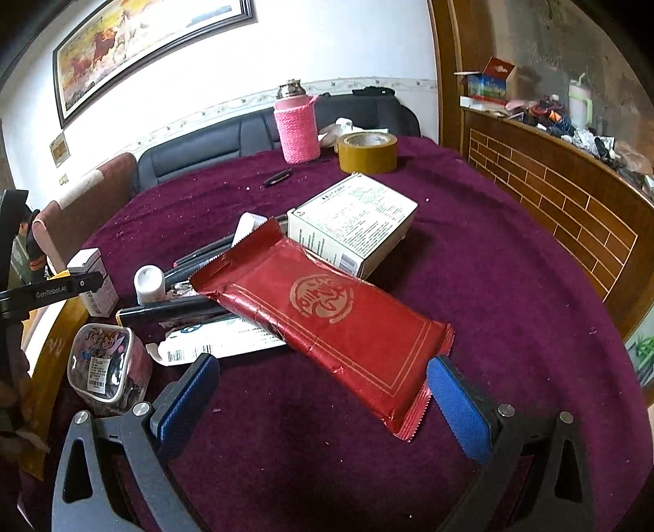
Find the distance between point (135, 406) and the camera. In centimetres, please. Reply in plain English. Point (135, 406) sits about 6.1 centimetres away.
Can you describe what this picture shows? A gripper reaches over a table with a dark purple cloth, holding a shiny red packet near its open jaws, with a white box, a tape roll, a pink-covered bottle and other small items around it.
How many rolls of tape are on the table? There is one roll of tape on the table.
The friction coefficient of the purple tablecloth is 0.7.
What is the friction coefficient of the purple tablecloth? The purple tablecloth's friction coefficient is 0.7.
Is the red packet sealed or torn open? Sealed
